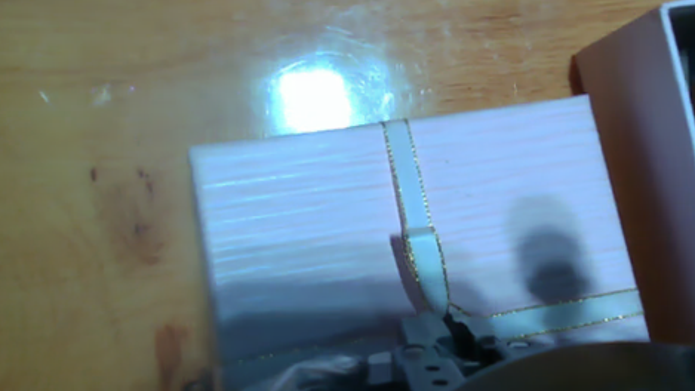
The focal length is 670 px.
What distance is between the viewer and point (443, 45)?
11.48 inches

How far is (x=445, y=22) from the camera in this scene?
0.29 metres

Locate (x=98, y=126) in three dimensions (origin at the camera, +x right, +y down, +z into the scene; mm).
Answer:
(-105, -29, 279)

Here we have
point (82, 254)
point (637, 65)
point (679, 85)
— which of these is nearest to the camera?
point (679, 85)

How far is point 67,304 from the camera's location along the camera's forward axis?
0.909 feet

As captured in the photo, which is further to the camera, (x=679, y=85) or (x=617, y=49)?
(x=617, y=49)

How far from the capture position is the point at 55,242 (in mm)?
277

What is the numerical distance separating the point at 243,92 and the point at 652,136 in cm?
16.0

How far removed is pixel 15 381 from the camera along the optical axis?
27.5 centimetres

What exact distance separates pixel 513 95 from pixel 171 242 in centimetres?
16.0

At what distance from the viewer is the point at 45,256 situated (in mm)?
277

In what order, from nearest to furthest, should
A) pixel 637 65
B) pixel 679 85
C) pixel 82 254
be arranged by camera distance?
pixel 679 85 → pixel 637 65 → pixel 82 254

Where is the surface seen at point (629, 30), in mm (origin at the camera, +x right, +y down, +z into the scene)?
(101, -60, 245)

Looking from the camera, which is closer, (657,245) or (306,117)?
(657,245)

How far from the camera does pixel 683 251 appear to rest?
241mm

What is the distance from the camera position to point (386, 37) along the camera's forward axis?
290 millimetres

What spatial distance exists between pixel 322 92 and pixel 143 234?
9.7 centimetres

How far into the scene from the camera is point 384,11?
290 millimetres

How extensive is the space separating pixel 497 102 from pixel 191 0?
0.454 ft

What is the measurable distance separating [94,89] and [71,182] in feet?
0.13

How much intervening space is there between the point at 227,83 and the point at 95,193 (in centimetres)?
7.2

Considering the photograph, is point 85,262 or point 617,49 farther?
point 85,262

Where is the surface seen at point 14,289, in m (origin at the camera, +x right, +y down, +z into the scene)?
(-0.138, 0.039, 0.275)
